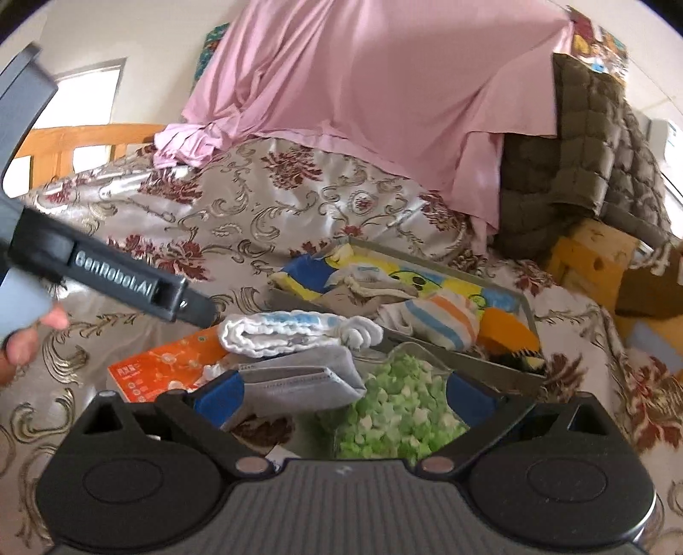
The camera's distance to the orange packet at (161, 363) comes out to 20.5 cm.
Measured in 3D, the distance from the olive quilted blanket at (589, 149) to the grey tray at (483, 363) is 58.2 cm.
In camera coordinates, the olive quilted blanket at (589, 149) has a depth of 48.5 cm.
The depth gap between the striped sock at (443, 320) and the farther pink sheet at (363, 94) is 57.0 cm.
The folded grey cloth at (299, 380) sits 17.3 cm from the camera.
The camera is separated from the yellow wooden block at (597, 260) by 47.6 cm.
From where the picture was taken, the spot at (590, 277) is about 49.0 cm away.
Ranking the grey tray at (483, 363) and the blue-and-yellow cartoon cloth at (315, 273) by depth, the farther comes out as the blue-and-yellow cartoon cloth.
